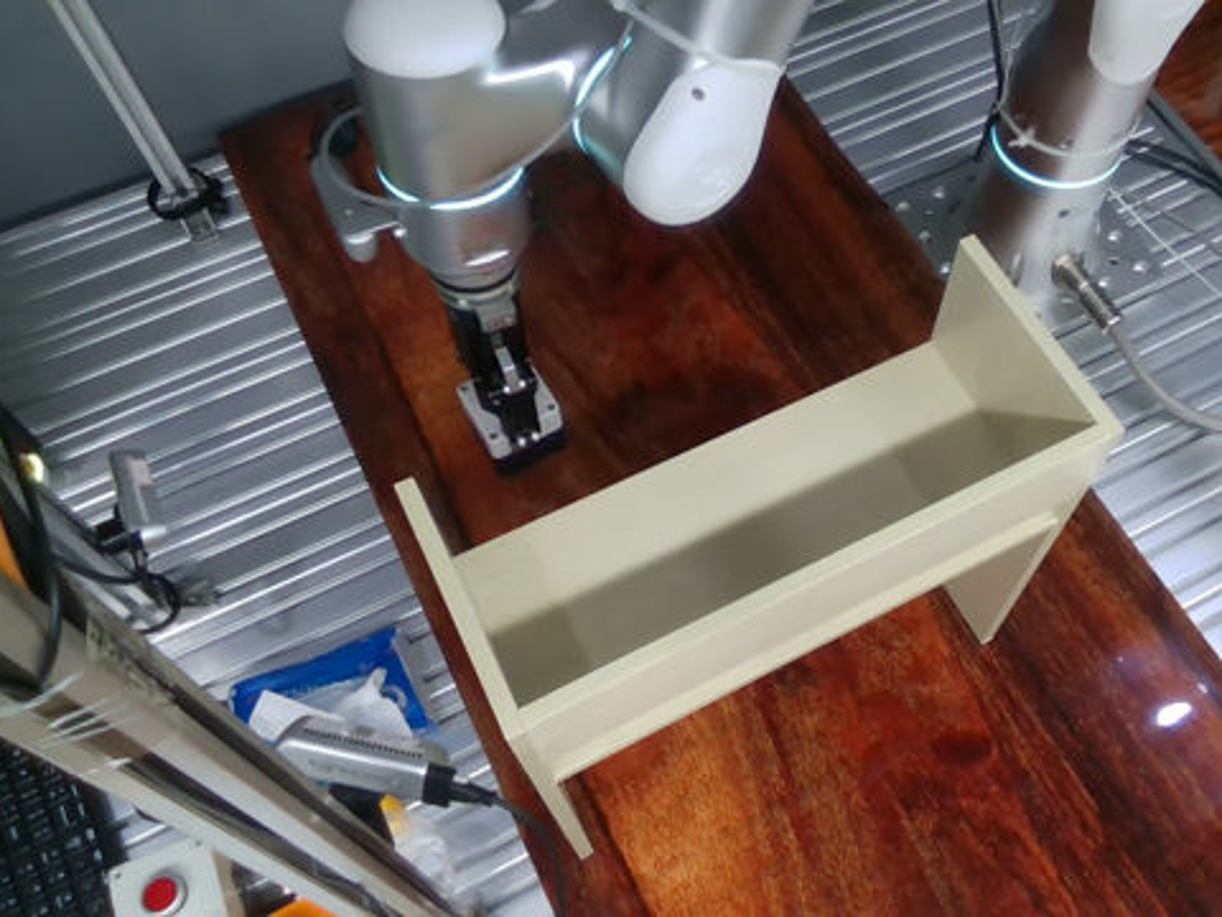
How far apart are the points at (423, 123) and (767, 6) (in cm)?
22.5
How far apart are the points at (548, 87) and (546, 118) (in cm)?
2.3
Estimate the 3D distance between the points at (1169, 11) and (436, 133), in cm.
56.6
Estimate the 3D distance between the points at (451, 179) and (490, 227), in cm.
5.6
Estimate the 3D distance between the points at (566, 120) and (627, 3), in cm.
8.6
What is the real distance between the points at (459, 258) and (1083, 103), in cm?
53.3
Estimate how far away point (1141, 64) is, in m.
0.957
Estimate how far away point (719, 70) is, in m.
0.694
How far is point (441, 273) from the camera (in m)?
0.847
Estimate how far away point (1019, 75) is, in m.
1.019
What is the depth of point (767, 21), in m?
0.683
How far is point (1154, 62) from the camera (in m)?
0.967
